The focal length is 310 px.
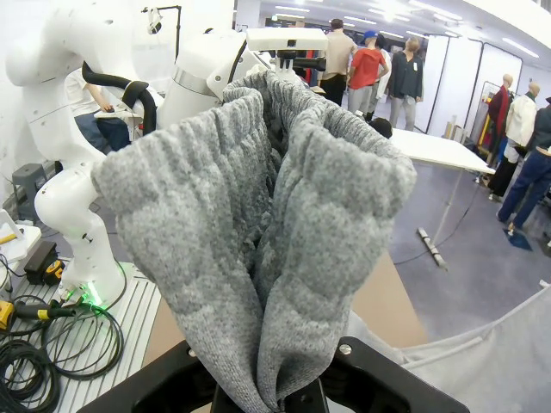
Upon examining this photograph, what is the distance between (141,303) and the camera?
2.626 ft

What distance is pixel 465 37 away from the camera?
405.6cm

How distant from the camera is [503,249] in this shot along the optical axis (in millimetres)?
2410

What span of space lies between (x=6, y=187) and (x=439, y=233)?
3.916m

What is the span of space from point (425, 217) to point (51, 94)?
299.0 centimetres

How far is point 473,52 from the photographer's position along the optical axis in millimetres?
3951

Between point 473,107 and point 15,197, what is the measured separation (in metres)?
6.032

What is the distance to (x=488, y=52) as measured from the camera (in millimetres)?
3661

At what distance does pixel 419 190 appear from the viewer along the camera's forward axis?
3.279 m

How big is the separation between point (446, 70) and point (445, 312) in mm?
4797

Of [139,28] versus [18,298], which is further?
[139,28]

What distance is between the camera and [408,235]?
2515 millimetres

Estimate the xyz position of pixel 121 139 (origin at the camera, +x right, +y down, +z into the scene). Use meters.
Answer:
(-1.282, -0.631, 2.345)

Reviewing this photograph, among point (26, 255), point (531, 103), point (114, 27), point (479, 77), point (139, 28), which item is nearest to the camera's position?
point (114, 27)

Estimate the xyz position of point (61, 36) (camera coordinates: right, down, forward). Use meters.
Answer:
(-0.407, -0.340, 0.423)

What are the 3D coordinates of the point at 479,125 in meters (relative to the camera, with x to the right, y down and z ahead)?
(3.134, -1.392, 3.977)

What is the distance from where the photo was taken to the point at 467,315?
1764 millimetres

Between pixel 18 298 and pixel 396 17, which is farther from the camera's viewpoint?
pixel 396 17

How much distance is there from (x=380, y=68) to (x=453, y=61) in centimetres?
223.3

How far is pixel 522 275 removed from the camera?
82.48 inches

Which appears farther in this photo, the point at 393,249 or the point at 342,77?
the point at 342,77

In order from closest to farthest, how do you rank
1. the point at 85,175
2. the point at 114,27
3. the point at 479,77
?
the point at 114,27, the point at 85,175, the point at 479,77

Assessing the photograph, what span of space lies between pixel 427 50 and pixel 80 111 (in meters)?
6.048
